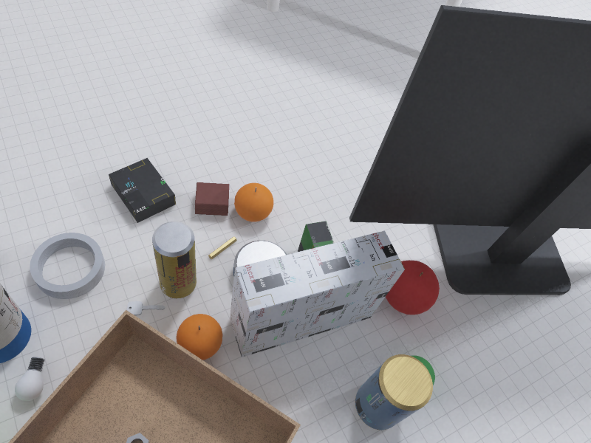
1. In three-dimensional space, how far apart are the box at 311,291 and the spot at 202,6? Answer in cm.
81.3
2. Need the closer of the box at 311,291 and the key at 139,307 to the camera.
box
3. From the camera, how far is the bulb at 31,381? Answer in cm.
60.6
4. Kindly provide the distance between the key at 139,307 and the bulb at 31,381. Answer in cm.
16.0
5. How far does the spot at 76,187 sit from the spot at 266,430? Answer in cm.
48.6
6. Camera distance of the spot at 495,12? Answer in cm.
46.1
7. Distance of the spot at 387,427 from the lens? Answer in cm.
64.5
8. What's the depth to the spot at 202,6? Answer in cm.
111.5
